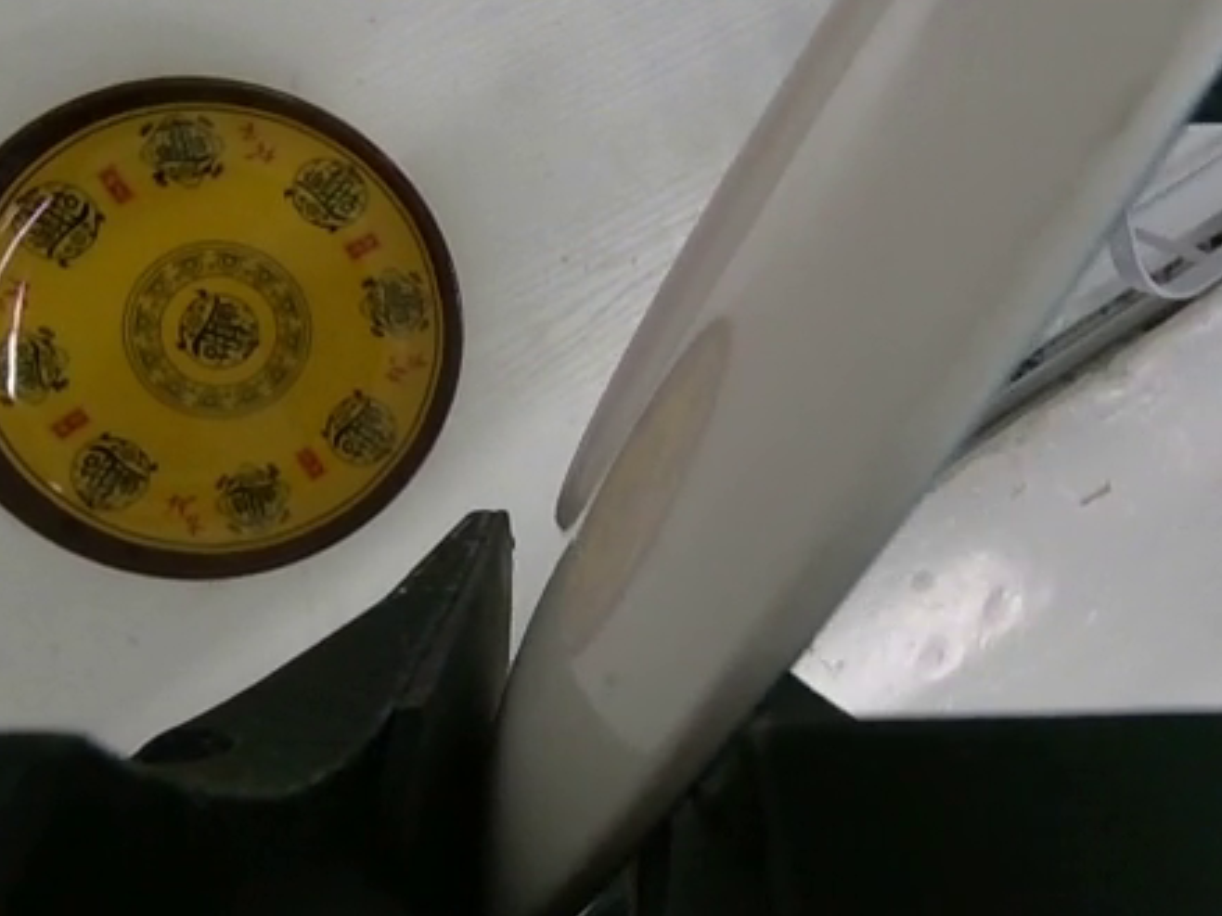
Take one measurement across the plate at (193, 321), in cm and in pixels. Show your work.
Actual size: about 14.8 cm
Edge pixels: (192, 79), (192, 577)
Size in the image = 577 - 79 = 498 px
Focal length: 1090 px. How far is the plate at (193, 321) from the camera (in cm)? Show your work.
Depth = focal length * actual size / size in the image = 1090 * 14.8 / 498 = 32.4 cm
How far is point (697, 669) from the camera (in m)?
0.064
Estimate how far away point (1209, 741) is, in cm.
3.4
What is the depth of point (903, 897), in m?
0.031
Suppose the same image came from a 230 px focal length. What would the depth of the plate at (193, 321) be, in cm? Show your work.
Depth = focal length * actual size / size in the image = 230 * 14.8 / 498 = 6.8 cm
